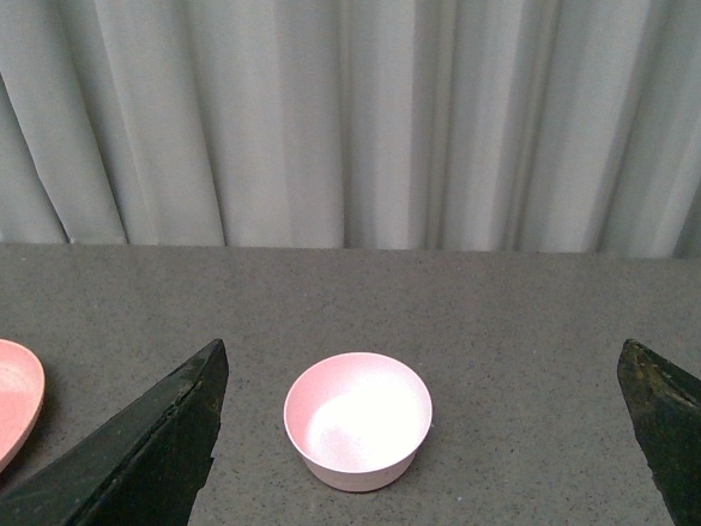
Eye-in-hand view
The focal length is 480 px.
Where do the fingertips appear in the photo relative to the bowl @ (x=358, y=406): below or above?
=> above
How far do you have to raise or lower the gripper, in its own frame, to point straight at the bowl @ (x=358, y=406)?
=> down by 28 cm
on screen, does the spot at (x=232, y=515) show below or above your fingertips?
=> below
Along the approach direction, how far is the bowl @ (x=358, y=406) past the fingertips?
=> 23 cm
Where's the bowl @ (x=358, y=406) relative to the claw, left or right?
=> left
